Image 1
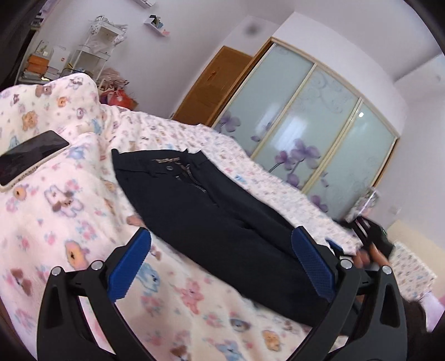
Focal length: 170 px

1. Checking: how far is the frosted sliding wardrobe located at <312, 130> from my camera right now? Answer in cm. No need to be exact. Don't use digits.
two hundred four centimetres
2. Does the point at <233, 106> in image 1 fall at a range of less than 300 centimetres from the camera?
yes
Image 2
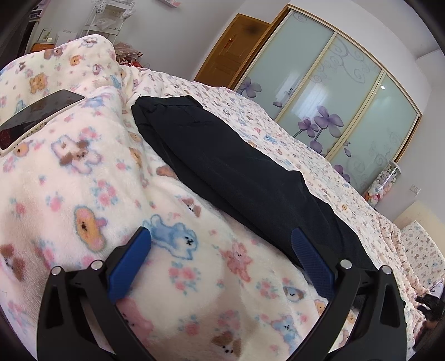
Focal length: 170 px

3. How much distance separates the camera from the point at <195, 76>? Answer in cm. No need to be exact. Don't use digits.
two hundred ninety centimetres
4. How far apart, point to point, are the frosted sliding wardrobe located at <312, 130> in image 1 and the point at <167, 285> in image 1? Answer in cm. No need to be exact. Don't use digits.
two hundred forty-two centimetres
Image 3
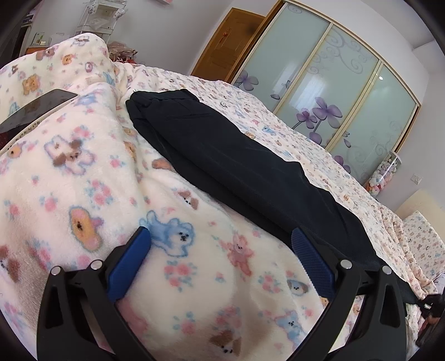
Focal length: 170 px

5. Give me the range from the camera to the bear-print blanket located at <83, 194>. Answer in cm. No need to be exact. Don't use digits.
eight centimetres
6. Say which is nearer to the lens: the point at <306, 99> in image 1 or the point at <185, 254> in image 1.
the point at <185, 254> in image 1
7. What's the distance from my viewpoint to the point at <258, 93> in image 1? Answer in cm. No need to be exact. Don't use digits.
two hundred eighteen centimetres
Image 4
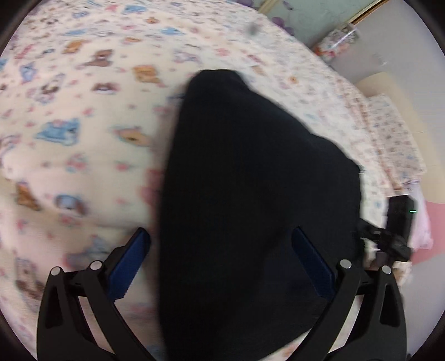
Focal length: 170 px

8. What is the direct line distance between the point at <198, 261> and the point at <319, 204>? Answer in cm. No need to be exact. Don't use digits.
fifteen centimetres
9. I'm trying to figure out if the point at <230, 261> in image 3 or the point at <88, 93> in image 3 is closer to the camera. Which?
the point at <230, 261> in image 3
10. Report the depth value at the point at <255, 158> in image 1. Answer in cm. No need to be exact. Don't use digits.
two hundred thirty-three centimetres
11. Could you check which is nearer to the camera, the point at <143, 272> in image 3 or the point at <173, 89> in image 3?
the point at <143, 272> in image 3
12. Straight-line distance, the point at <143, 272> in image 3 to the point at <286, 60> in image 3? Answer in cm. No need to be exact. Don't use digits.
two hundred fifty centimetres
